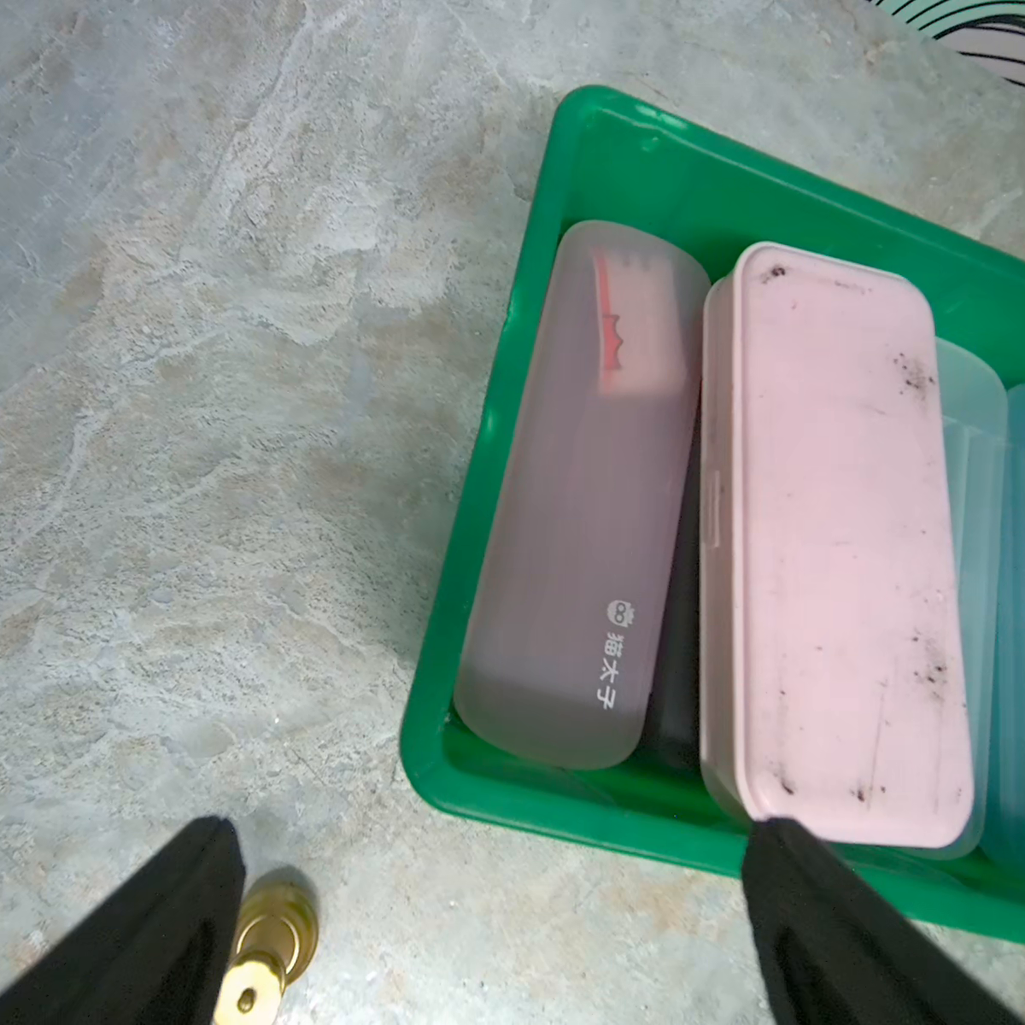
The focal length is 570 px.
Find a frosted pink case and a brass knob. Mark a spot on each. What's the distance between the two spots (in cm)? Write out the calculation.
Frosted pink case: pixel (836, 728), depth ≈ 19.5 cm
Brass knob: pixel (278, 930), depth ≈ 18.3 cm
Gap across the image ≈ 19.3 cm
Depth gap = 19.5 − 18.3 = 1.2 cm
Distance = √(gap across the image² + depth gap²) = √(19.3² + 1.2²) = 19.3 cm
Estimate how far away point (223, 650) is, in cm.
21.3
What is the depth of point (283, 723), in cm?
21.1
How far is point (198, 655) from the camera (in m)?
0.211
